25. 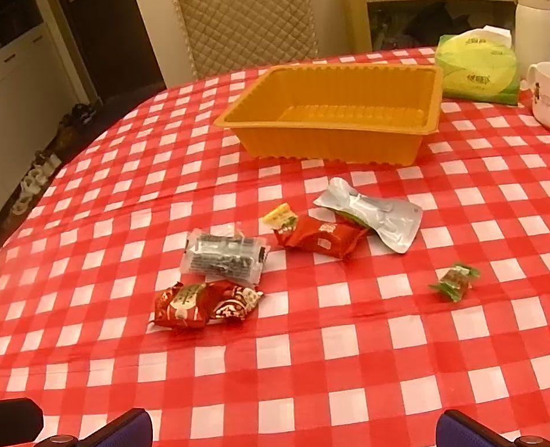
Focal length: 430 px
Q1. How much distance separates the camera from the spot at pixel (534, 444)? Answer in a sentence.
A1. It's roughly 74 millimetres from the lens.

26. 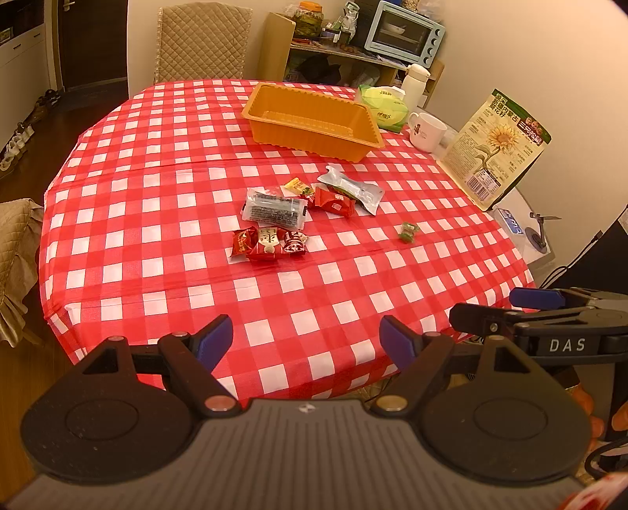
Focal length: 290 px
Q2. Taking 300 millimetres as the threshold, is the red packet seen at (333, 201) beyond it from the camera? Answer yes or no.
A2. Yes.

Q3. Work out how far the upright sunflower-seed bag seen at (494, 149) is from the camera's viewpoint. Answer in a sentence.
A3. The camera is 549 millimetres from the upright sunflower-seed bag seen at (494, 149).

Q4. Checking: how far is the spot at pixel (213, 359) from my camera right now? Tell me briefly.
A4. Approximately 111 millimetres.

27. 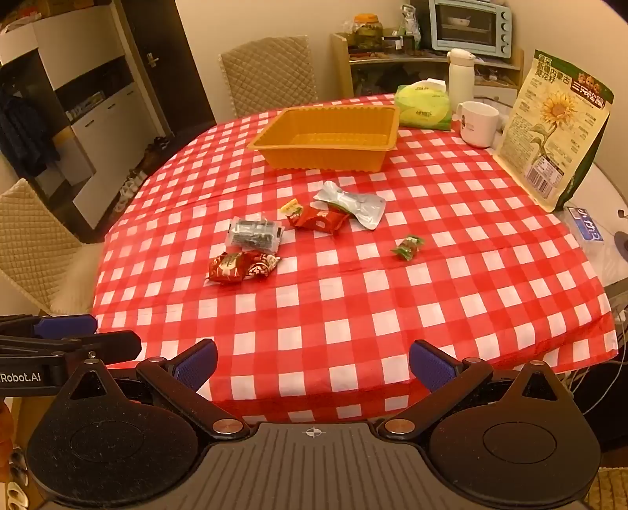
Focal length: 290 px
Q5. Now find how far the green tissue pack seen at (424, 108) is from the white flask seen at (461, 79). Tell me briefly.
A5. Approximately 162 millimetres.

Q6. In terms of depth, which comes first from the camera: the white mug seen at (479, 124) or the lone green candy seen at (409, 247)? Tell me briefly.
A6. The lone green candy, it seems.

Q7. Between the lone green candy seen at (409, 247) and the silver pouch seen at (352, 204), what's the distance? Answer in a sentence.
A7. They're about 113 millimetres apart.

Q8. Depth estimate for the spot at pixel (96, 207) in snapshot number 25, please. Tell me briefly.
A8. Estimated at 592 millimetres.

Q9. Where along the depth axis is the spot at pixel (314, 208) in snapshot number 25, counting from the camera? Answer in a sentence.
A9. That's 475 millimetres.

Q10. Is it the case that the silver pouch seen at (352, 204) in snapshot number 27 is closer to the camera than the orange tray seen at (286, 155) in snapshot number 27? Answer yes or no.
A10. Yes.

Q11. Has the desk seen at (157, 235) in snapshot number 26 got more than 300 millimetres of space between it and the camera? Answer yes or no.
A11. Yes.

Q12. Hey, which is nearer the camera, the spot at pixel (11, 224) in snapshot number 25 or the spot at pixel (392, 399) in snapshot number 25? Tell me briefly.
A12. Should be the spot at pixel (392, 399) in snapshot number 25.

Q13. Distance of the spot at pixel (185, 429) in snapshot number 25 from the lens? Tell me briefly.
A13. Roughly 306 millimetres from the viewpoint.

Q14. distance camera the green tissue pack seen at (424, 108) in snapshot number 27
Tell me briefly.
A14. Around 545 millimetres.

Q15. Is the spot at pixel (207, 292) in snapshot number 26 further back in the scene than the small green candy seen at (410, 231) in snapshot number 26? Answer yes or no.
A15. No.

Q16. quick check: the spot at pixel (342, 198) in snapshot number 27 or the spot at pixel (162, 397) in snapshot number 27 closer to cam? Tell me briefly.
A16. Going with the spot at pixel (162, 397) in snapshot number 27.

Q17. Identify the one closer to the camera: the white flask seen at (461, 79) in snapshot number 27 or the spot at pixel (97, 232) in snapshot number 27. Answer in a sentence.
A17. That would be the white flask seen at (461, 79) in snapshot number 27.

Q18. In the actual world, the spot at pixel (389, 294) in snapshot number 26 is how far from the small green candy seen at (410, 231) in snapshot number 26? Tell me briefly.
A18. Looks like 127 millimetres.

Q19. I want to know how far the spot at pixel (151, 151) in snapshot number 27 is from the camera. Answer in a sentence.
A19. The depth is 2554 millimetres.

